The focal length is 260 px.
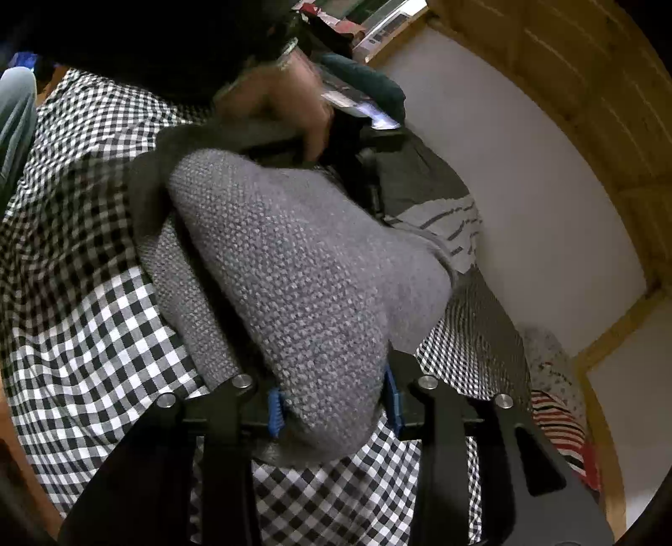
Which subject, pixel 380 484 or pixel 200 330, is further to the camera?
pixel 380 484

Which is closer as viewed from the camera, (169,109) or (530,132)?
(169,109)

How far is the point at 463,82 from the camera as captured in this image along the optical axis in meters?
0.904

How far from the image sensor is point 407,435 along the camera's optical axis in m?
0.068

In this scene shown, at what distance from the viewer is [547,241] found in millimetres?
892

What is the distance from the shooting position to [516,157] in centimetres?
88.6

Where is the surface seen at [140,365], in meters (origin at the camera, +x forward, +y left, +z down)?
(0.120, 0.124, 0.059)

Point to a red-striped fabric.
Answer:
(558, 424)

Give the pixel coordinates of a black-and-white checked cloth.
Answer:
(97, 336)

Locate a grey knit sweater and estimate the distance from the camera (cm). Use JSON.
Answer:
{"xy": [293, 261], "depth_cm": 8.9}

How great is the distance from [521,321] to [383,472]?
123.1 cm

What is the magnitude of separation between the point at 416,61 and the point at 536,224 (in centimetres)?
101.7

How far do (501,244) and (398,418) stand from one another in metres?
1.225

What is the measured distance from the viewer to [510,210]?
967 mm

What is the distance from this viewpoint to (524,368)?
2.353 feet

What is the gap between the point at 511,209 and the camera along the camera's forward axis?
963 mm

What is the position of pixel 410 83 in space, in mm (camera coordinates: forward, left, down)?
(1035, -379, -964)

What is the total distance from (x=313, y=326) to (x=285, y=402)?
2.9 cm

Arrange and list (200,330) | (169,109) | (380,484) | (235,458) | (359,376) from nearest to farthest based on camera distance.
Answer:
(235,458) < (359,376) < (200,330) < (380,484) < (169,109)

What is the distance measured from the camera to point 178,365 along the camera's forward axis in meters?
0.132

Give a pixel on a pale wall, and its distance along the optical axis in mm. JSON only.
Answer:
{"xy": [524, 167], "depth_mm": 878}
